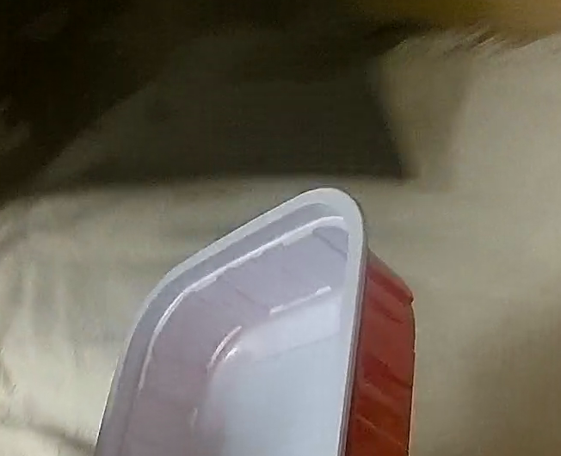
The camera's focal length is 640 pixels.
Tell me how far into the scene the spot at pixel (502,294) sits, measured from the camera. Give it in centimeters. Maybe 41.1 cm.
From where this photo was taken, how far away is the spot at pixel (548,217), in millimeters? It's about 408 mm away.
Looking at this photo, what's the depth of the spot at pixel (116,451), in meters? The depth is 0.168 m.
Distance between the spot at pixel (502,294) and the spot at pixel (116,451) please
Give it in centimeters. Straight line: 31.2 cm.
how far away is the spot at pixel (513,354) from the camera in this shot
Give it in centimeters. I'd estimate 38.5 cm.
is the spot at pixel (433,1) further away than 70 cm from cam nope
